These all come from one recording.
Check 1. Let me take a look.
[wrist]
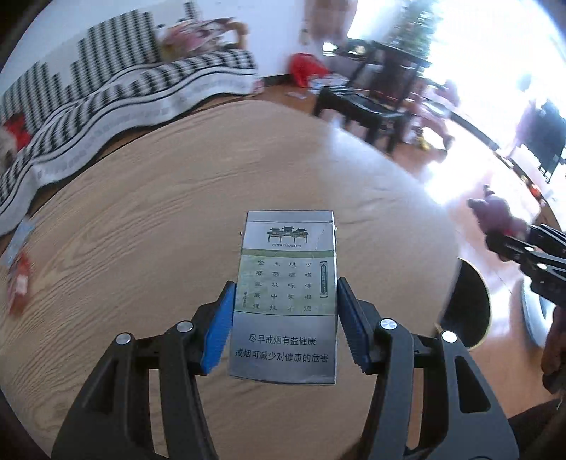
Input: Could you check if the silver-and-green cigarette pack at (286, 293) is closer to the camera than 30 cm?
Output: yep
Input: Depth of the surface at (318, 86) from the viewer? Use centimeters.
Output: Roughly 173.8 cm from the viewpoint.
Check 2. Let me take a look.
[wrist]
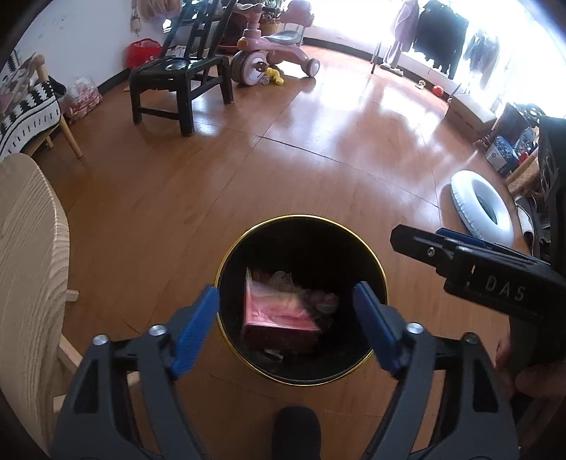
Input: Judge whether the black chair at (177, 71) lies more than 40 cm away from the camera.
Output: yep
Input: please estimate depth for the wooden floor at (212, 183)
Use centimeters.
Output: Close to 66.7 cm.
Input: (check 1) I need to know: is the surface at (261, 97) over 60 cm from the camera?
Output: yep
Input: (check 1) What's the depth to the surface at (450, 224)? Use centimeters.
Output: It's 23.9 cm away.
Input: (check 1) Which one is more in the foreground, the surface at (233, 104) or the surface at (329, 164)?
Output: That's the surface at (329, 164).
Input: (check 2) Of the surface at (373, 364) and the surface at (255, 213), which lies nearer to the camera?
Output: The nearer one is the surface at (373, 364).
